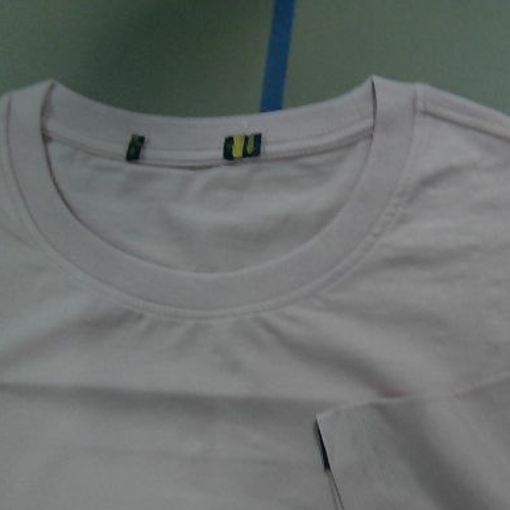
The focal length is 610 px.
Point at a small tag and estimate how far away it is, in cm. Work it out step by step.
Location: (241, 145)
Edge pixels: (222, 148), (259, 145)
Size in the image = sqrt((259 - 222)**2 + (148 - 145)**2) = 37 px
True size ~ 1.7 cm
Depth = focal length * true size / size in the image = 610 * 1.7 / 37 = 28.0 cm
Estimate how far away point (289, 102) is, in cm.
27.3
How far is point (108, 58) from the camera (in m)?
0.292
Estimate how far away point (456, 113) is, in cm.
25.9
